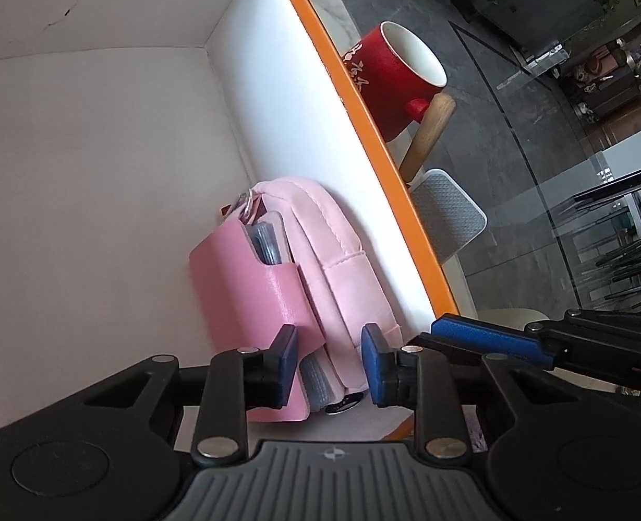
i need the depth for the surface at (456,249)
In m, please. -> I'd estimate 0.290 m.
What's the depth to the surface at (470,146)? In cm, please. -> The depth is 148.9 cm.
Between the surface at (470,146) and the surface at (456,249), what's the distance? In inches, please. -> Estimated: 54.6 in.
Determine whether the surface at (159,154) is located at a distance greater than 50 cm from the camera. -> No.
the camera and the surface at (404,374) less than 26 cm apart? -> Yes.
